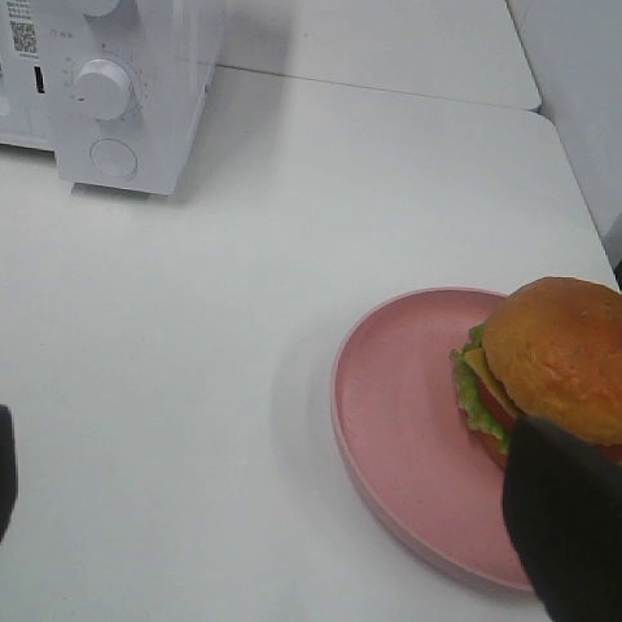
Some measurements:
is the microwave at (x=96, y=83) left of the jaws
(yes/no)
yes
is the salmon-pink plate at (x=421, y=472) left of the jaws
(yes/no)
no
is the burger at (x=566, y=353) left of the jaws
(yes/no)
no
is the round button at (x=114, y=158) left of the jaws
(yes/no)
yes
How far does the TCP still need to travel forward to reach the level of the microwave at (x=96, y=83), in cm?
approx. 35.2 cm
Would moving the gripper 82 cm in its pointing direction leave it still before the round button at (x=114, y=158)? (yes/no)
no
